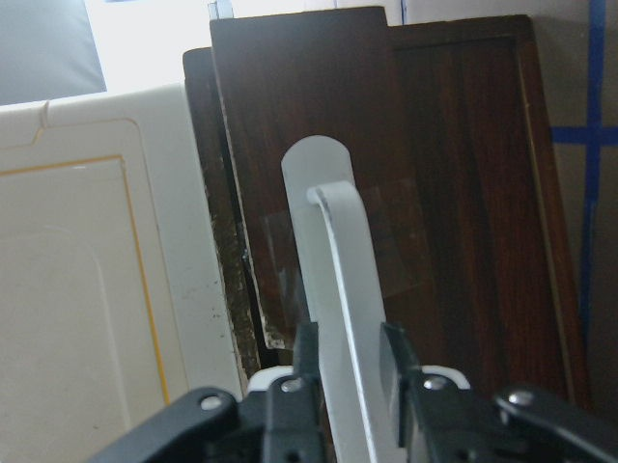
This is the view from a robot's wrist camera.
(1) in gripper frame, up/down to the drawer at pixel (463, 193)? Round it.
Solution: 4 centimeters up
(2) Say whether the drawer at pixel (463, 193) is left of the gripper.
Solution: no
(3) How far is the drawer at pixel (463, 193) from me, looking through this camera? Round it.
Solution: about 26 centimeters
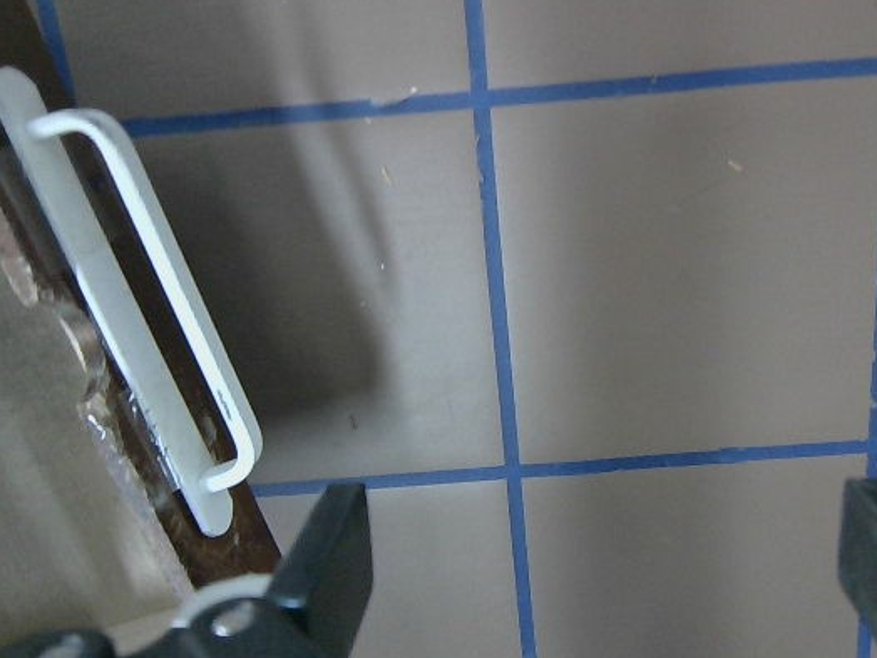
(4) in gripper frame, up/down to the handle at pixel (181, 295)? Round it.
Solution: 1 centimeter up
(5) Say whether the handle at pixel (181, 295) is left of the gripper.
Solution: yes
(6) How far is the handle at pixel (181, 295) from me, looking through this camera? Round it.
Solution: about 32 centimeters
